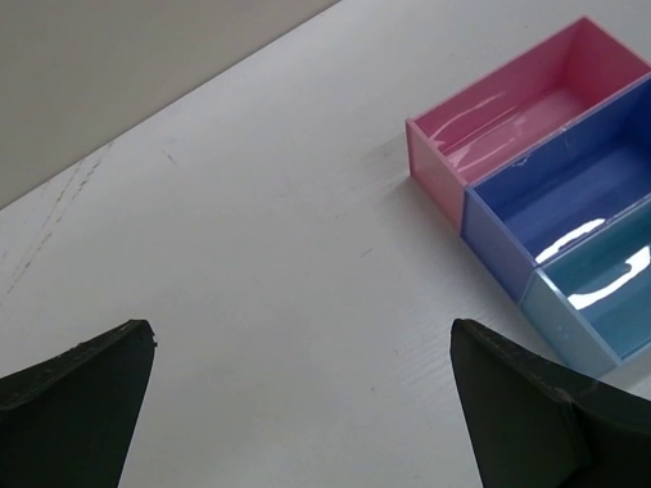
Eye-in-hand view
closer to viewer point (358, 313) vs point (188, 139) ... point (358, 313)
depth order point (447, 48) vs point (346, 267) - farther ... point (447, 48)
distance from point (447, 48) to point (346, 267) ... 0.251m
